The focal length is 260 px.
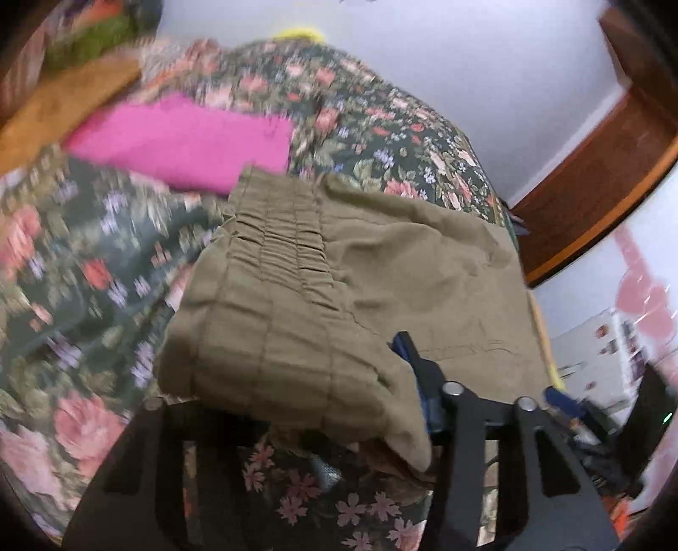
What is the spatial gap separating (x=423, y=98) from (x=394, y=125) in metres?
1.36

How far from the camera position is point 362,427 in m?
0.06

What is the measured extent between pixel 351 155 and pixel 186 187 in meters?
0.19

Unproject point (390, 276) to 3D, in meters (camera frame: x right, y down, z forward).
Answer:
(0.035, 0.002, 0.183)

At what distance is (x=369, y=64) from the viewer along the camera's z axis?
111.3 cm

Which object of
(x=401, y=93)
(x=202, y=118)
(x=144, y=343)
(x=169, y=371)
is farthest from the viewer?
(x=401, y=93)

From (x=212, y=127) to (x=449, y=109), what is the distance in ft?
5.49

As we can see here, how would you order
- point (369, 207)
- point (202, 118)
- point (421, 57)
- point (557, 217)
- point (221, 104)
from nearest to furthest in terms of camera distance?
point (369, 207) < point (202, 118) < point (221, 104) < point (421, 57) < point (557, 217)

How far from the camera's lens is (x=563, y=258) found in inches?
38.72

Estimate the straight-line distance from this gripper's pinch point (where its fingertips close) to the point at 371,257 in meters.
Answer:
0.07

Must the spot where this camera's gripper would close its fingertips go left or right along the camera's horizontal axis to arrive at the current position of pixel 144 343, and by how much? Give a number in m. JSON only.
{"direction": "left", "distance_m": 0.122}

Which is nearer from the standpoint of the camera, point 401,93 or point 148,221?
point 148,221

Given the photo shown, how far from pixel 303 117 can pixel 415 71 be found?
1.33m

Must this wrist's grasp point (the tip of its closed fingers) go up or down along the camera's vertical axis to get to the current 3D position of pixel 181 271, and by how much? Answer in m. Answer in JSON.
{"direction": "up", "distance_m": 0.036}

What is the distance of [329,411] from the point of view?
0.06m

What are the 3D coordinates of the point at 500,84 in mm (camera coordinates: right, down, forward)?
(1040, -1231, 1110)

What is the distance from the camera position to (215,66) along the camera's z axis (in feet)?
1.24

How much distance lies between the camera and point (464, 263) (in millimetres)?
235

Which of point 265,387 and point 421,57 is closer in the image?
point 265,387

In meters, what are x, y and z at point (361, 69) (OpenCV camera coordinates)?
(0.055, -0.543, 0.535)

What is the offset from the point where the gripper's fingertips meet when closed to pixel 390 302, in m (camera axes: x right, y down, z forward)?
(0.034, -0.015, 0.040)

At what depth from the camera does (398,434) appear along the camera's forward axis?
0.205 ft

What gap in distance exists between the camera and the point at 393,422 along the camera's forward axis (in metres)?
0.06

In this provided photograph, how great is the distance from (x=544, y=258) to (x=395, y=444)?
2.28 metres

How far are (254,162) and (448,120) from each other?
0.57m

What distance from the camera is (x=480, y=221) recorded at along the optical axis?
29.4 cm

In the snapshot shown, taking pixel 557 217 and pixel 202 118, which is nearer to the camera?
pixel 202 118
